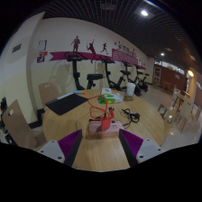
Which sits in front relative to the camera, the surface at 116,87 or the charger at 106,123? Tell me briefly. The charger at 106,123 is closest.
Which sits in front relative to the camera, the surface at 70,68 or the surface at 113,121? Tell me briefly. The surface at 113,121 is closest.
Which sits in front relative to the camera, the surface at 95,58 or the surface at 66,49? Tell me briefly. The surface at 66,49 is closest.
